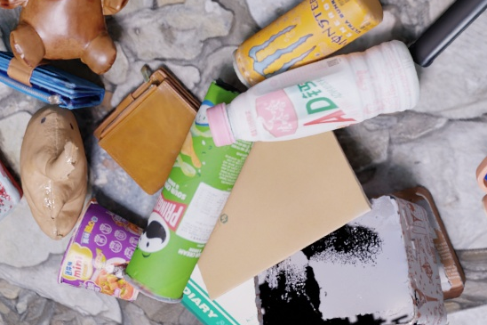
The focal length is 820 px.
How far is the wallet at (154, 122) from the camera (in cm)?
93.1
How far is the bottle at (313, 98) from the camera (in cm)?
78.3
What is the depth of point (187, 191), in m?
0.829
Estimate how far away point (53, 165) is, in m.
0.874
